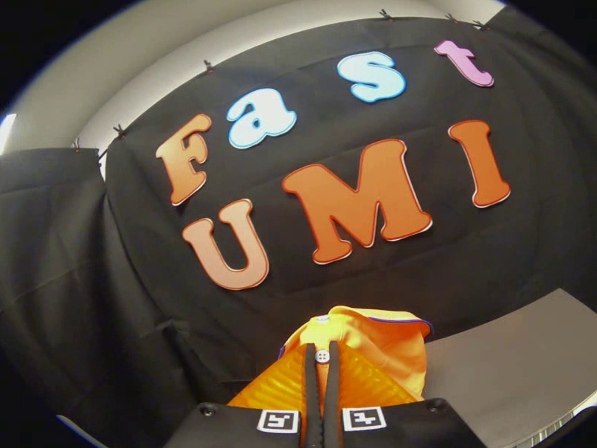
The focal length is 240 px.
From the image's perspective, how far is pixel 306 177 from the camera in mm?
704

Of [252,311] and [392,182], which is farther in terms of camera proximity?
[252,311]

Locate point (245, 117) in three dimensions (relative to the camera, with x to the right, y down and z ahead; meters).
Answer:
(-0.194, -0.429, 0.744)

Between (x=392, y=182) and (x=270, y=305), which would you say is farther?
(x=270, y=305)

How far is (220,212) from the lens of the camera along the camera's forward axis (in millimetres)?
796

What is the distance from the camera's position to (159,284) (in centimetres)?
90.3

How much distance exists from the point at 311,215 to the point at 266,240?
17.5 centimetres

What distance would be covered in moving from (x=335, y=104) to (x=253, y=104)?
0.288 meters

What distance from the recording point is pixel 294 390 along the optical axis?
0.078 metres

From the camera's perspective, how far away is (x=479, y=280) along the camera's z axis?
61.9 centimetres

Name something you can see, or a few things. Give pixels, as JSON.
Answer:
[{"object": "orange garment", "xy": [385, 341]}, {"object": "white button", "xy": [322, 356]}]

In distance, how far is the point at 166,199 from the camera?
2.854 feet

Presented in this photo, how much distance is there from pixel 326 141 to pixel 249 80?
0.442 metres

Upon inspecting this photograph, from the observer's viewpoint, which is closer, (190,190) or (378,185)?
(378,185)

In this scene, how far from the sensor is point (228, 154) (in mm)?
775

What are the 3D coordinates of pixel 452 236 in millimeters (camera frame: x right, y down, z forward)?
(479, 37, 630)

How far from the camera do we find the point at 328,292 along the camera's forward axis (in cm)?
73.7

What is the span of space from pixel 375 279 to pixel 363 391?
0.672 m
